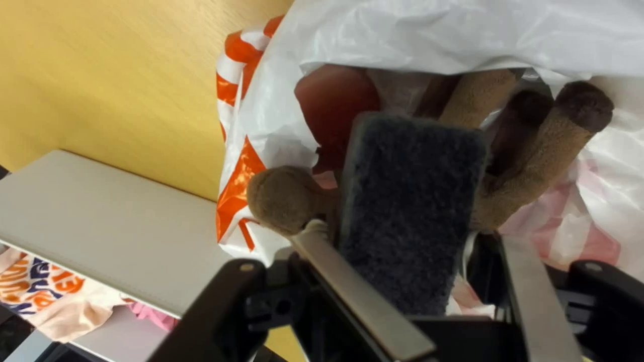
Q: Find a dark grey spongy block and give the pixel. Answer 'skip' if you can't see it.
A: [415, 200]
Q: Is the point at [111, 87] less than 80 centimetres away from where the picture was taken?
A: Yes.
